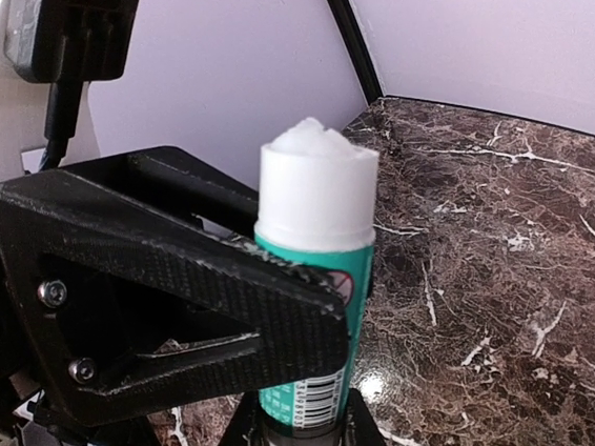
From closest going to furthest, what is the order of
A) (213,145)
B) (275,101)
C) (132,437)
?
(132,437)
(213,145)
(275,101)

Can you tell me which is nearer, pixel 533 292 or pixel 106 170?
pixel 106 170

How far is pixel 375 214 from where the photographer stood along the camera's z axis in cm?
49.5

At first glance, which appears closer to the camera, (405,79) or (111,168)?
(111,168)

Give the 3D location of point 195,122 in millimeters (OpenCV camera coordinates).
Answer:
(-165, -161, 548)

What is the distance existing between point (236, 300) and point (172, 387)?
3.0 cm

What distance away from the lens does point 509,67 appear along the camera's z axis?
478mm

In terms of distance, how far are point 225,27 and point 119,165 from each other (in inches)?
20.57

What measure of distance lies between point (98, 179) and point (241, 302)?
2.52 inches

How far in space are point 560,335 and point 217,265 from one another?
0.36m

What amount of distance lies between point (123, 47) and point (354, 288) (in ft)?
0.31

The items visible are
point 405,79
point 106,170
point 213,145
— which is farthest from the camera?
point 405,79

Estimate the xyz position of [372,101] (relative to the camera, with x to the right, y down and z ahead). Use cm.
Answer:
(16.7, -27.0, 76.1)

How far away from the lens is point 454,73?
1.877 ft

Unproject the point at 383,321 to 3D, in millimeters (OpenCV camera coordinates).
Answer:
(94, 108, 378)

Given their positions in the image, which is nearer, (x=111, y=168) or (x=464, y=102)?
(x=111, y=168)

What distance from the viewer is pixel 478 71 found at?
52.9 centimetres

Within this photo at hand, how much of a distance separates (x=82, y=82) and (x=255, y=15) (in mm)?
560

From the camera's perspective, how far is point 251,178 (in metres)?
0.65

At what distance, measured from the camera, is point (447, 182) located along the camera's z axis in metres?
0.48

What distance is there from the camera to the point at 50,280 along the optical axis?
2.60 inches

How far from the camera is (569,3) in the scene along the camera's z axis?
0.33m

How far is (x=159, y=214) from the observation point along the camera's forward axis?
7.0 centimetres
